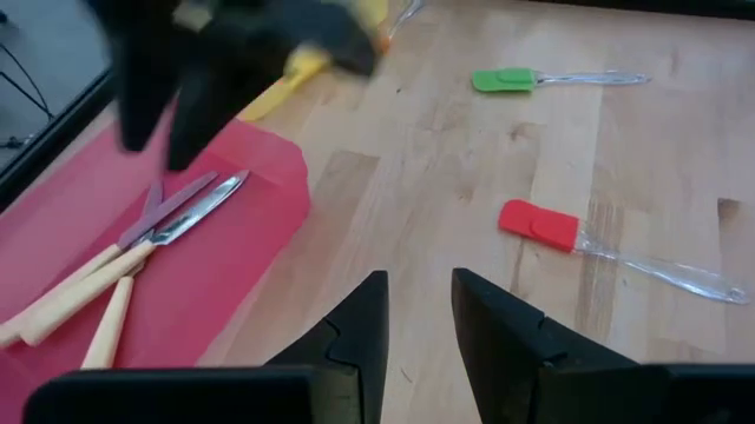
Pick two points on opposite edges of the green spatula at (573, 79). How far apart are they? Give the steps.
Physical span ~ 17.6 cm
Edge pixels: (472, 79), (649, 79)
Apparent span = 649 - 472 = 177 px
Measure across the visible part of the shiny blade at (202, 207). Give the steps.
Physical span ~ 10.3 cm
Edge pixels: (155, 244), (248, 173)
Apparent span = sqrt((248 - 155)**2 + (244 - 173)**2) = 117 px
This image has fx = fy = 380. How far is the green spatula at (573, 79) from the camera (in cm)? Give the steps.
Depth = focal length * physical span / apparent span = 380 * 17.6 / 177 = 37.8 cm
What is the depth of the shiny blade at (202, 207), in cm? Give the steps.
Depth = focal length * physical span / apparent span = 380 * 10.3 / 117 = 33.5 cm
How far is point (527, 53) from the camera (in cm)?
42.2
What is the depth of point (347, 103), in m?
0.41
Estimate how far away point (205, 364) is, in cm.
28.3
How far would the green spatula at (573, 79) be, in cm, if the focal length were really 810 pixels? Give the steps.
Depth = focal length * physical span / apparent span = 810 * 17.6 / 177 = 80.5 cm
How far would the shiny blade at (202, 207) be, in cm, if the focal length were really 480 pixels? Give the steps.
Depth = focal length * physical span / apparent span = 480 * 10.3 / 117 = 42.3 cm
